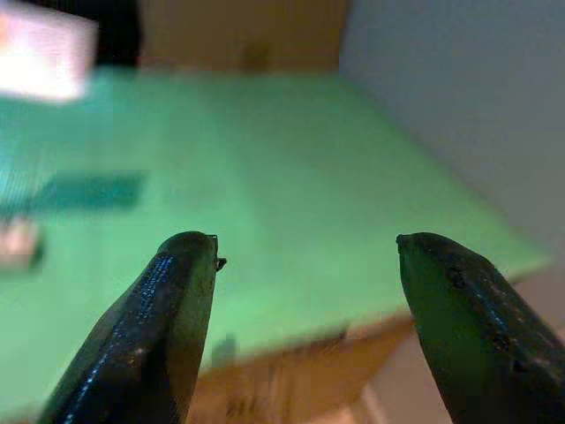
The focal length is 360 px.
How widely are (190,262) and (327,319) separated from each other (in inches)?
8.16

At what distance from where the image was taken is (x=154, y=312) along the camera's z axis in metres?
0.062

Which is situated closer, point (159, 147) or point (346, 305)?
point (346, 305)

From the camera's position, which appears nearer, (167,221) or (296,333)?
(296,333)

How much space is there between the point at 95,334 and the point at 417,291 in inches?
2.92

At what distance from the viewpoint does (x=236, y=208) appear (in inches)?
13.54

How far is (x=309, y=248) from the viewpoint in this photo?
0.316 m

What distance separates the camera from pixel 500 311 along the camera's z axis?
0.063 meters

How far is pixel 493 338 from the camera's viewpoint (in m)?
0.061

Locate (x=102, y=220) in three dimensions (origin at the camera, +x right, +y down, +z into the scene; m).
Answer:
(-0.156, 0.007, 0.303)

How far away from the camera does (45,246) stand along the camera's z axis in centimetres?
27.2

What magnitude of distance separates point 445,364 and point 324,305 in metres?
0.197

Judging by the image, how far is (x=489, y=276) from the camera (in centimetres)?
7.0

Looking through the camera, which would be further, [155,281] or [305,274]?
[305,274]

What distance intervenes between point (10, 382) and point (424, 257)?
233 mm

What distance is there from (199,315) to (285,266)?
217 mm

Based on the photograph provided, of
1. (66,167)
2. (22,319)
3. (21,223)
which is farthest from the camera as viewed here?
(66,167)

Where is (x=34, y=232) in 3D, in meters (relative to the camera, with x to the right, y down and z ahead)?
(-0.199, 0.016, 0.280)

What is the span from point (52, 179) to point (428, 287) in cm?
36.0

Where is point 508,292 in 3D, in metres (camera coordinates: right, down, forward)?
(0.042, 0.015, 0.067)

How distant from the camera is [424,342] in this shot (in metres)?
0.090

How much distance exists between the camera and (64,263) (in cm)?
26.3

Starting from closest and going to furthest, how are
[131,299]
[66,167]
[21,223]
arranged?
[131,299]
[21,223]
[66,167]
